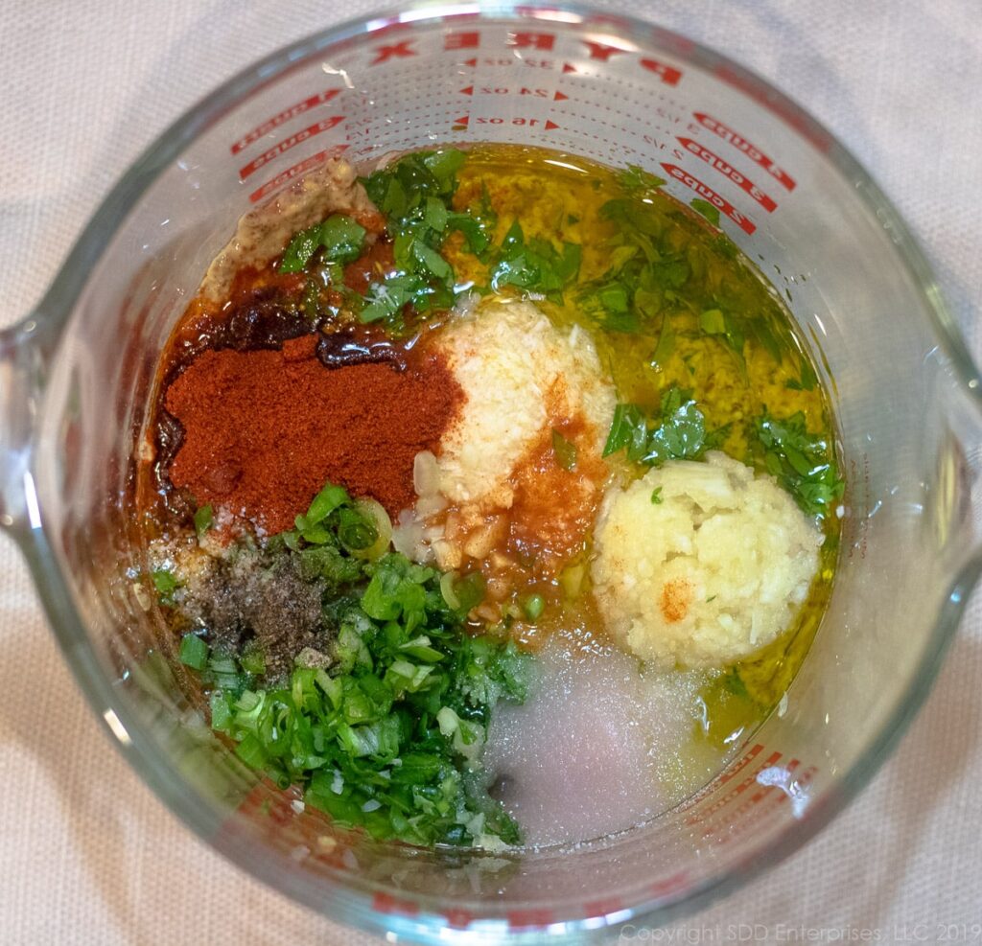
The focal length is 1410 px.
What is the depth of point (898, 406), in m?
0.227
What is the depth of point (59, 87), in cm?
24.4
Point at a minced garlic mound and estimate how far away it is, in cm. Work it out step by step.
Pixel: (700, 563)
Opposite edges: (595, 591), (818, 531)
Span in the image = √((818 − 595)² + (591 − 531)²) = 231 px
True span ≈ 3.8 cm
Depth = focal length × true span / span in the image = 1410 × 3.8 / 231 = 23.2 cm
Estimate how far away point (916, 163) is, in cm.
24.7
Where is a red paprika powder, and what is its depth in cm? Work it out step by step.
Pixel: (305, 428)
Opposite edges: (181, 444), (455, 414)
Span in the image = √((455 − 181)² + (444 − 414)²) = 276 px
True span ≈ 4.5 cm
Depth = focal length × true span / span in the image = 1410 × 4.5 / 276 = 23.0 cm
